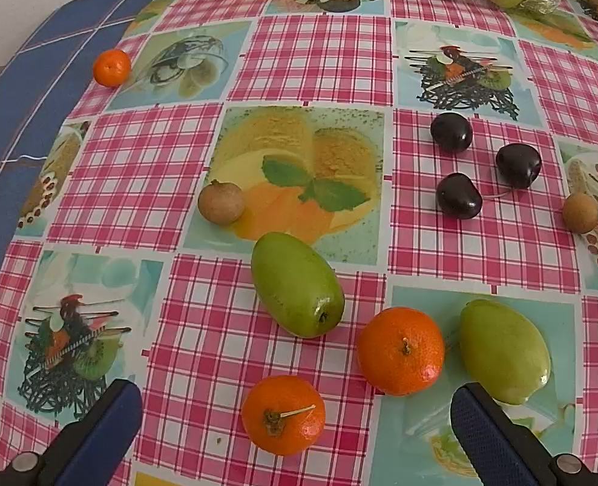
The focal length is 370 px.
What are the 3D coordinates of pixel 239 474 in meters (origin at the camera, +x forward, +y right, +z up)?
(0.156, -0.029, -0.113)

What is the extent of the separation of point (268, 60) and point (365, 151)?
12.6cm

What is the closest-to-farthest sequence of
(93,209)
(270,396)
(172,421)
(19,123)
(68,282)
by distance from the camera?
(270,396), (172,421), (68,282), (93,209), (19,123)

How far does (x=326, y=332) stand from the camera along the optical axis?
0.184 m

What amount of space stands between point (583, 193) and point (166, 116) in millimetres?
298

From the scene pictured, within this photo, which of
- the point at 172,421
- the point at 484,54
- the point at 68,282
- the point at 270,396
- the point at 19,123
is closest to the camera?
the point at 270,396

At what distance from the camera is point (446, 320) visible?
0.584ft

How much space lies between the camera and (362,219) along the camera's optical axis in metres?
0.209

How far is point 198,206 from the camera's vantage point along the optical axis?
20.8cm

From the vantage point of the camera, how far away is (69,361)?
19.0 cm

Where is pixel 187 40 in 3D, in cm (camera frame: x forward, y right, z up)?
(31.2, -10.6, 19.8)

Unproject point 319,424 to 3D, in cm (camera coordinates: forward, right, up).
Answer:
(14.3, 0.9, -7.6)

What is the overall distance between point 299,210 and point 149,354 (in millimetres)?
119

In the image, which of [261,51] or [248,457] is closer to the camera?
[248,457]

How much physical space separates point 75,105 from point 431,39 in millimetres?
335

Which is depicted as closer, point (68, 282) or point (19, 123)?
point (68, 282)

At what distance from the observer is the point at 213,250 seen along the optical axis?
21.1cm

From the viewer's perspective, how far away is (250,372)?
178 millimetres

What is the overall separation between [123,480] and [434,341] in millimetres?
179

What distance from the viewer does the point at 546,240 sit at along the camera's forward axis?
189 millimetres

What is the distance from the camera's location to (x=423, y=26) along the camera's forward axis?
282 mm

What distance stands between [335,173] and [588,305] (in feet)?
0.580

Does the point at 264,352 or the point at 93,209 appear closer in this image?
the point at 264,352
